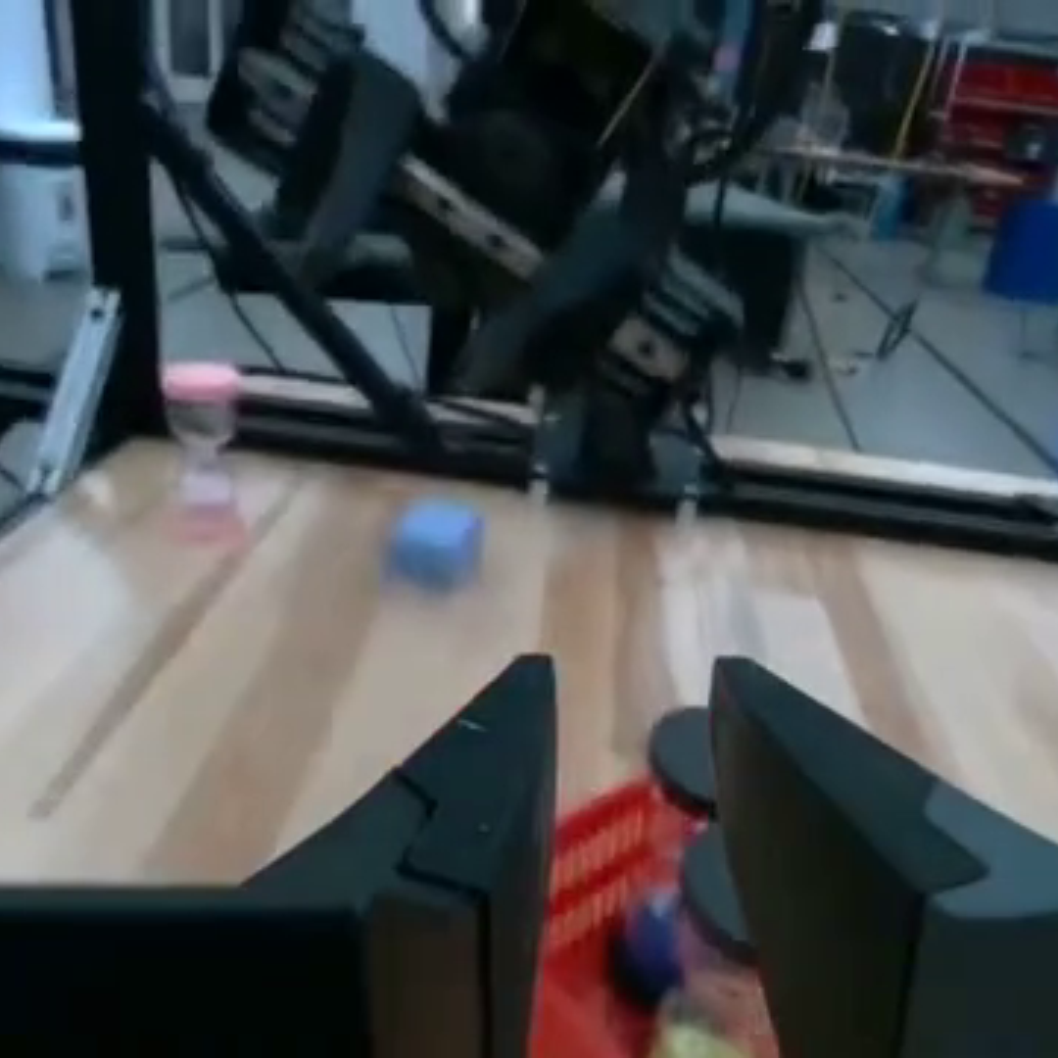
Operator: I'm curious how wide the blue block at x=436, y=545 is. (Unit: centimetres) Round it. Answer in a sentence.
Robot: The width of the blue block at x=436, y=545 is 5 centimetres.
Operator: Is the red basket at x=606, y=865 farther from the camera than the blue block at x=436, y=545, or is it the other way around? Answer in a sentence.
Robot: Looking at the red basket at x=606, y=865 and the blue block at x=436, y=545, the one further back is the blue block.
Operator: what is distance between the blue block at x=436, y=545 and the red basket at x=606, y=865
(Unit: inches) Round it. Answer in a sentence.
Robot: distance from the blue block at x=436, y=545 to the red basket at x=606, y=865 is roughly 10 inches
